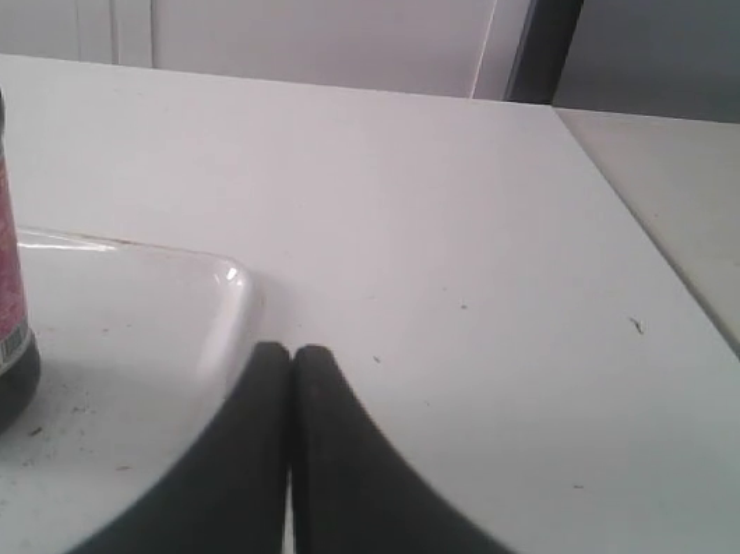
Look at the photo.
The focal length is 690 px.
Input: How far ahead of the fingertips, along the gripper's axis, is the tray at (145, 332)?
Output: 232 millimeters
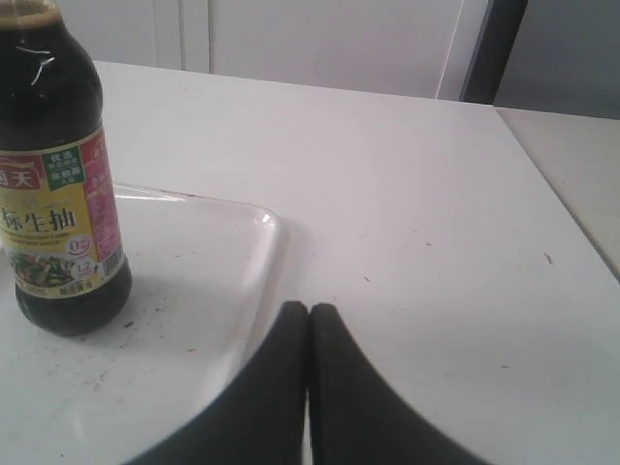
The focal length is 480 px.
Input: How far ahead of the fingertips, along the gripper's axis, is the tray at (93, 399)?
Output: 116 millimeters
